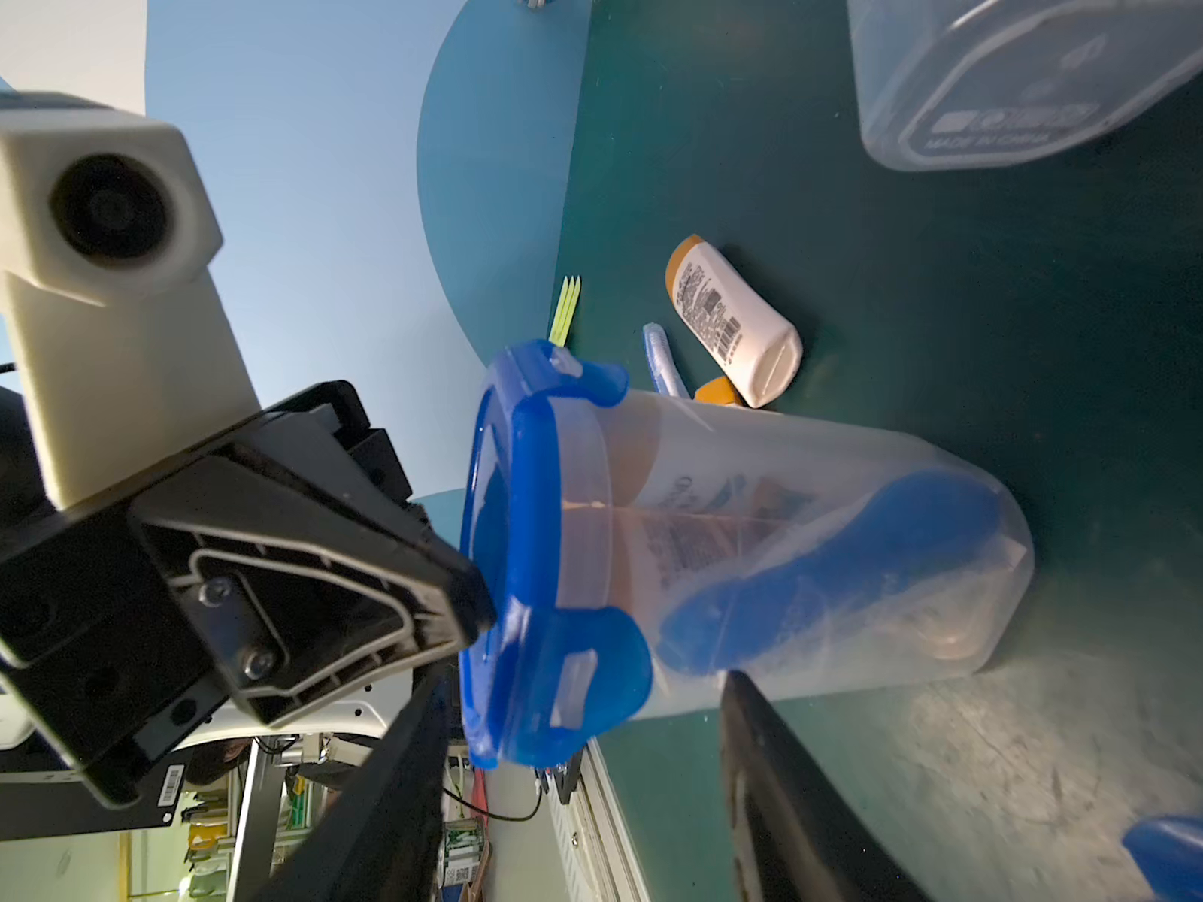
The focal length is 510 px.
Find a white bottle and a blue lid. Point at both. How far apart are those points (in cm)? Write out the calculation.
White bottle: pixel (744, 333), depth ≈ 23.1 cm
Blue lid: pixel (574, 649), depth ≈ 9.5 cm
Gap across the image ≈ 11.0 cm
Depth gap = 23.1 - 9.5 = 13.6 cm
Straight-line distance = √(gap across the image² + depth gap²) = √(11.0² + 13.6²) = 17.5 cm
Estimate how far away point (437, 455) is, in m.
0.764
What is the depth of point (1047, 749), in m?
0.133
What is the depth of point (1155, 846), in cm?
10.9
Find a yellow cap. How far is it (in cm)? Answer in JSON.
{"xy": [684, 249], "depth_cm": 30.2}
